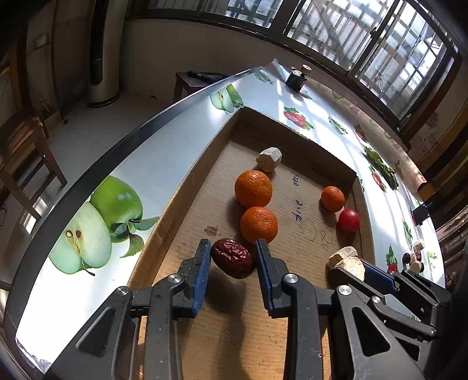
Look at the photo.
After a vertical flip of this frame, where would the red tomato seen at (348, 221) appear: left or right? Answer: right
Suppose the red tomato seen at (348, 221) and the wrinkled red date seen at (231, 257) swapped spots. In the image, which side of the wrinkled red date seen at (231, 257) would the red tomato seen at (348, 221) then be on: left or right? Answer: left
